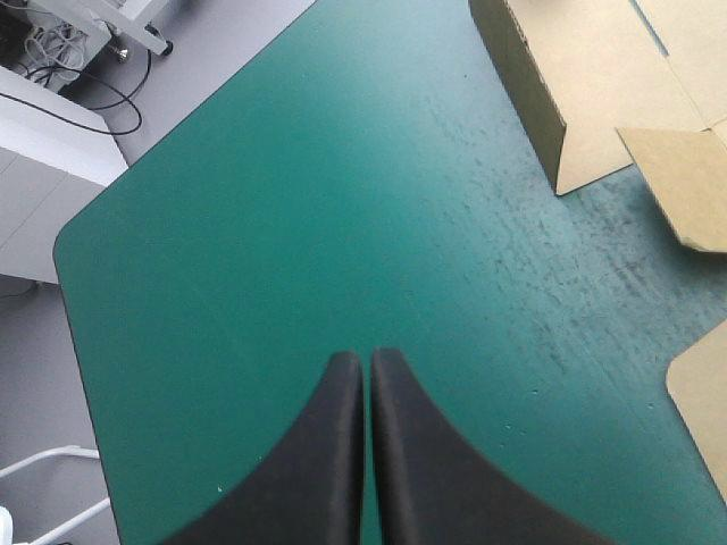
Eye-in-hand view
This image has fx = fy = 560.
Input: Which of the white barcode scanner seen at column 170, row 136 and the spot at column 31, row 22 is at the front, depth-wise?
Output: white barcode scanner not visible
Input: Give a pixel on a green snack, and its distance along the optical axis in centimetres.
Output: not in view
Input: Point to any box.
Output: column 591, row 78
